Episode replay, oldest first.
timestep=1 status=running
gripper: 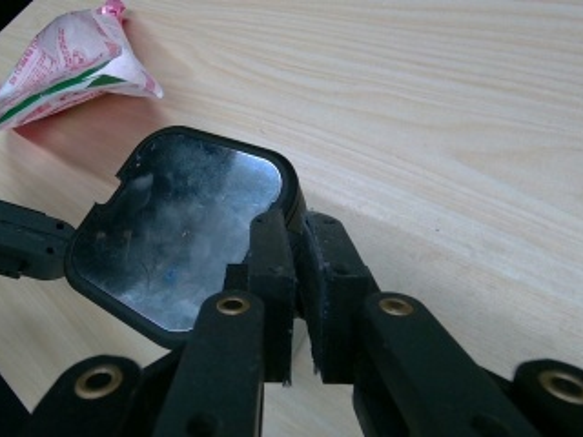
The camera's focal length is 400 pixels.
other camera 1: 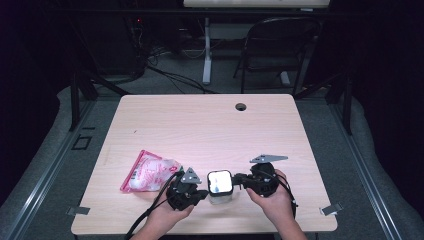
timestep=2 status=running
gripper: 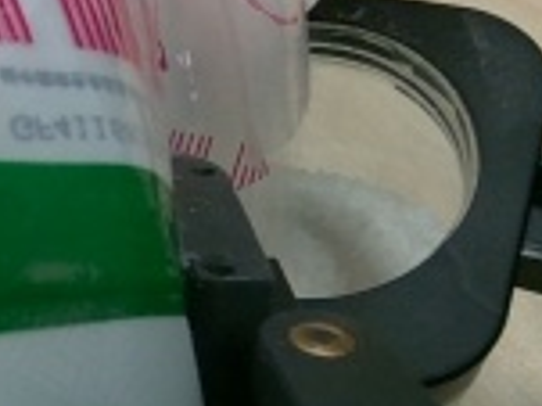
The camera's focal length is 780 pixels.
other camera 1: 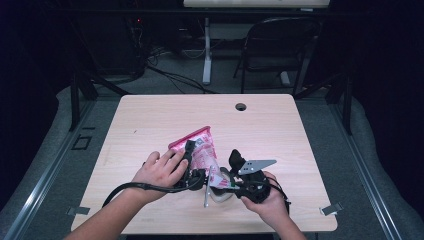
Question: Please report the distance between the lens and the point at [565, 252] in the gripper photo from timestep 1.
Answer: 18.7 cm.

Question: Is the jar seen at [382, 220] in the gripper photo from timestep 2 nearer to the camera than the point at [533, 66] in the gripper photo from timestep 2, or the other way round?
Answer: The point at [533, 66] in the gripper photo from timestep 2.

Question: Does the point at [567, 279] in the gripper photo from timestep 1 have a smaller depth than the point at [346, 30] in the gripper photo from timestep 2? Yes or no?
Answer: No.

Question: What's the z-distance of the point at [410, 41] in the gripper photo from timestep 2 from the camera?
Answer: 15.0 cm.

